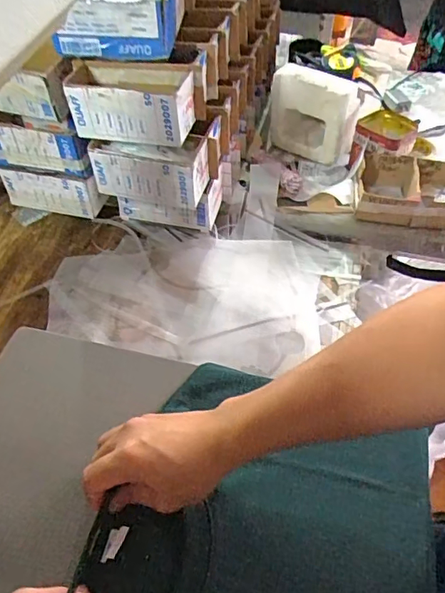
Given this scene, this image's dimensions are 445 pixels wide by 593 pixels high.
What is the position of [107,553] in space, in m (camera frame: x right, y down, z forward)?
(-0.093, 0.207, 0.396)

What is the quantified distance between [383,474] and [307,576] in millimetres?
111

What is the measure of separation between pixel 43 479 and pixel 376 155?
26.83 inches

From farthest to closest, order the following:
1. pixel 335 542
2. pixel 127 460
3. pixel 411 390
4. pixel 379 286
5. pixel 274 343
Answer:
pixel 379 286 > pixel 274 343 > pixel 335 542 > pixel 127 460 > pixel 411 390

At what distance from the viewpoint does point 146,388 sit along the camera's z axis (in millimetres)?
515

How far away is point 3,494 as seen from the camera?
0.453 metres

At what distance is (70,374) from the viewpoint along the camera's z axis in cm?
51.8

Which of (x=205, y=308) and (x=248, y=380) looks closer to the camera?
(x=248, y=380)

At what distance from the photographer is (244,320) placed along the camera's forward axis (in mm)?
700

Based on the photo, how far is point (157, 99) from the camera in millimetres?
607

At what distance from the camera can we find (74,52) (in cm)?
65.5

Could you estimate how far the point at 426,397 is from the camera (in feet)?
1.099

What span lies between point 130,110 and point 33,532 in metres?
0.492

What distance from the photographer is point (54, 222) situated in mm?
840

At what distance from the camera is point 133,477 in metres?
0.381

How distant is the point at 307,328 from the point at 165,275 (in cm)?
23.3

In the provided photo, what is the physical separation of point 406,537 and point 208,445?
0.198 meters

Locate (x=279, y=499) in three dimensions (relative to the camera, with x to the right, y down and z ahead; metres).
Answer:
(0.052, 0.184, 0.439)

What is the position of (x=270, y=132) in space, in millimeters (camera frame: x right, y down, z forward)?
(93, -316, 924)

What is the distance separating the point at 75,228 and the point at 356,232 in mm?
476

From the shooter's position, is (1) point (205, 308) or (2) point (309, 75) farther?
(2) point (309, 75)

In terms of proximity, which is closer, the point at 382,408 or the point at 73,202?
the point at 382,408

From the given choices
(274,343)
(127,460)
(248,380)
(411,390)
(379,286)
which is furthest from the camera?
(379,286)
